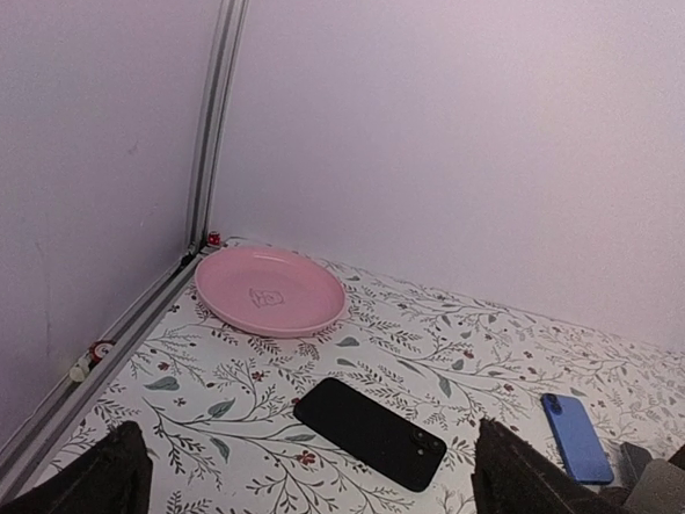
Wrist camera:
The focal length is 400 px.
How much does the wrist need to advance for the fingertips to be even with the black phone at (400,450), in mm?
Still 155 millimeters.

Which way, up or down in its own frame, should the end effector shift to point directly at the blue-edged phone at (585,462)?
It's down.

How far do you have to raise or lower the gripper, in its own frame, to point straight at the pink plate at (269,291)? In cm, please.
The gripper should go 19.3 centimeters down.

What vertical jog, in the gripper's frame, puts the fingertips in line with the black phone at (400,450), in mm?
You'd move 224 millimeters down.

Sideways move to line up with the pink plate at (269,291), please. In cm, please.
I'd say 5.7 centimeters left.

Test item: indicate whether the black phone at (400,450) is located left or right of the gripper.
Confirmed: right.

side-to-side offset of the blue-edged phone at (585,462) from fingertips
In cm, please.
For the blue-edged phone at (585,462): 31.2 centimeters right.

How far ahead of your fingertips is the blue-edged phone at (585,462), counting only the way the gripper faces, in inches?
5.2 inches in the pointing direction.

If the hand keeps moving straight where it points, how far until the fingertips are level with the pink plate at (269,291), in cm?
Looks like 39.1 centimeters.

